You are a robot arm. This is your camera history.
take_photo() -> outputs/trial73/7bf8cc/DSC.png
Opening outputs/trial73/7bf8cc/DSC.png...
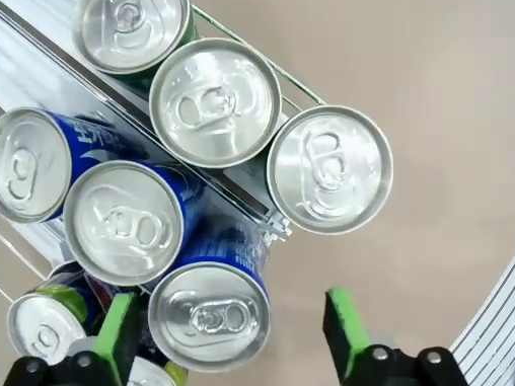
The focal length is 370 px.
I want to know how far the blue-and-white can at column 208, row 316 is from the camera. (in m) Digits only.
0.15

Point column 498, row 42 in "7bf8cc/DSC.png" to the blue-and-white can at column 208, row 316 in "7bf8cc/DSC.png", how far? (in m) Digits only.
0.36

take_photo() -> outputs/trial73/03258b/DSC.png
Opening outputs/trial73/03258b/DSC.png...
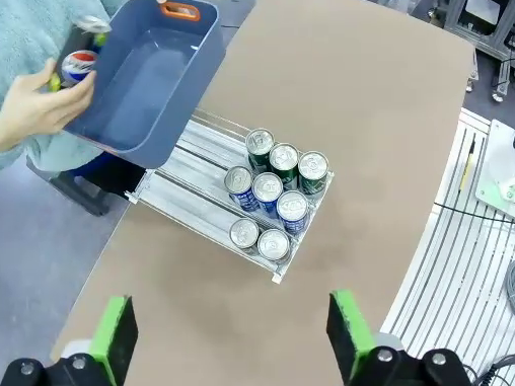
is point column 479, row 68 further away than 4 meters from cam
no

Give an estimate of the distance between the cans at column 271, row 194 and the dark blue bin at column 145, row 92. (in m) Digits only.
0.28

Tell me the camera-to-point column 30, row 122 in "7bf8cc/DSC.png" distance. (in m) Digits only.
0.14

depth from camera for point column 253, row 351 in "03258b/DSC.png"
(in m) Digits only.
0.67

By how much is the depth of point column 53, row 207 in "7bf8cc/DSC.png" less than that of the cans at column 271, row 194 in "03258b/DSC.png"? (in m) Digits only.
0.46

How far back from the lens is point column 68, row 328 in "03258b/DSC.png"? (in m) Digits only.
0.72

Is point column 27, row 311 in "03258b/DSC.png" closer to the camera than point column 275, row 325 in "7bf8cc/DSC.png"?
no

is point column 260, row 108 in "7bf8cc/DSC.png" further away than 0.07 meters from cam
yes

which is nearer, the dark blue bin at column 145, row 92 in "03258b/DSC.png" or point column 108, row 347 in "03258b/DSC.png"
point column 108, row 347 in "03258b/DSC.png"

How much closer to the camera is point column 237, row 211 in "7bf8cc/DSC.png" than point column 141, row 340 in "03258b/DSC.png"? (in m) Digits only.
0.42

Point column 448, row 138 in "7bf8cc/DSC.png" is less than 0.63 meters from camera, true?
yes

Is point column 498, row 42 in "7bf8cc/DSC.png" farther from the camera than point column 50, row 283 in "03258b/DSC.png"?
no

